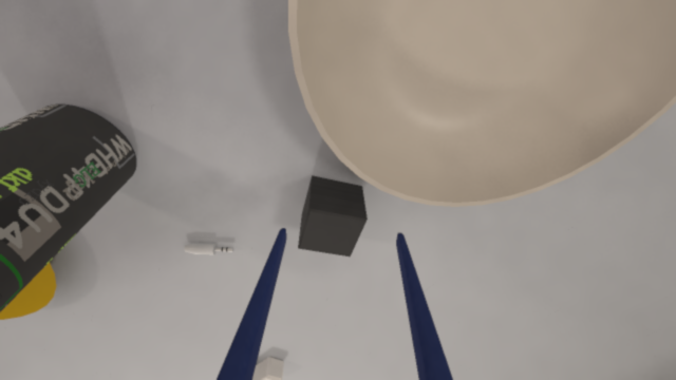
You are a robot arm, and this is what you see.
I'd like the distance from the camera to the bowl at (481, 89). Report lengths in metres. Approximately 0.150 metres.
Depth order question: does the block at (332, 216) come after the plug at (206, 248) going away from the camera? No.
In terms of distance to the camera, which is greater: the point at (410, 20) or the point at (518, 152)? The point at (518, 152).
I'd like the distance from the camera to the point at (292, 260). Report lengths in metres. Approximately 0.238 metres.
